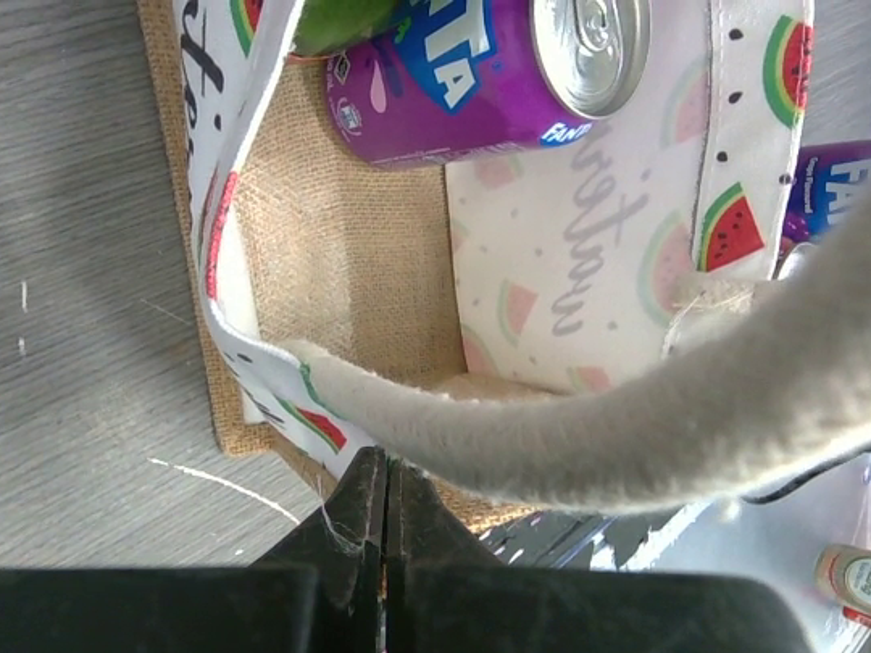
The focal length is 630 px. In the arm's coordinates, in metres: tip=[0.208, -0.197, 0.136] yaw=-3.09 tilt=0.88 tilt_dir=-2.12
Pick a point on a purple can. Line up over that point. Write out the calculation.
Purple can: pixel (473, 71)
Where the gripper would land: (202, 380)
Error right in the image ≈ 0.056 m
Error up in the image ≈ 0.103 m
Image right, in the arm's axes = (cos(yaw), sin(yaw)) = (cos(-3.09), sin(-3.09)) = (-0.999, -0.052)
Image up, in the arm's axes = (-sin(yaw), cos(yaw)) = (0.052, -0.999)
Move = error right · image right + error up · image up = 0.056 · (-0.999, -0.052) + 0.103 · (0.052, -0.999) = (-0.051, -0.106) m
New position = tip + move = (0.208, -0.197) + (-0.051, -0.106) = (0.157, -0.303) m
Distance to move = √((-0.051)² + (-0.106)²) = 0.118 m
Lined up to begin with (within 0.02 m)? 0.118 ≥ 0.02, so no
